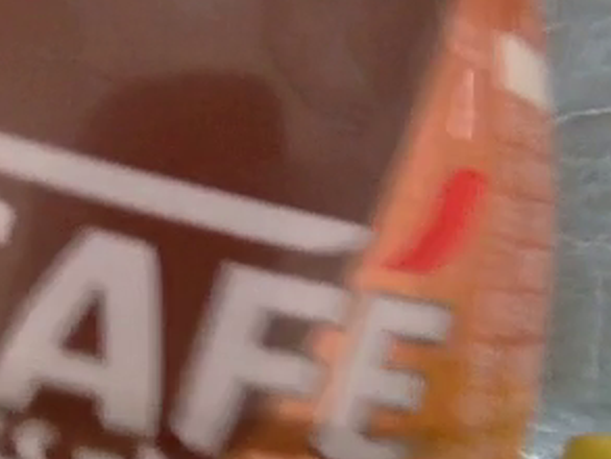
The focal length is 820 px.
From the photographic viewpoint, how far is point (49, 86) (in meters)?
0.054

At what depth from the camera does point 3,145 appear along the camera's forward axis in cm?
5.4

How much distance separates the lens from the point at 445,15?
0.065 m

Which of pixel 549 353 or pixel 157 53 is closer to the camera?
pixel 157 53

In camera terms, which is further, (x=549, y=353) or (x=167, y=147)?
(x=549, y=353)

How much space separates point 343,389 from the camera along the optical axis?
6.2 cm

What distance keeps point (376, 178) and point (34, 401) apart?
1.15 inches

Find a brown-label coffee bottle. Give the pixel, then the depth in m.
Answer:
[140, 228], 0.055 m

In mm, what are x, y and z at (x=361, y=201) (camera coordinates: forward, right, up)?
(62, 4, 2)

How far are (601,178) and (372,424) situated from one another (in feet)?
0.182

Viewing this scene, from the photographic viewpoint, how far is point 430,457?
6.7cm

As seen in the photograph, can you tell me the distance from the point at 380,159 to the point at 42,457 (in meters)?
0.032

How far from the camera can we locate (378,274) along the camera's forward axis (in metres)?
0.063

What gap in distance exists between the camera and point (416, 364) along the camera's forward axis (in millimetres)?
66

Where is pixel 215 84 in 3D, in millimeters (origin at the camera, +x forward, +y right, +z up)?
(56, -6, 10)

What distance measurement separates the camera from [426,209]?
65 mm
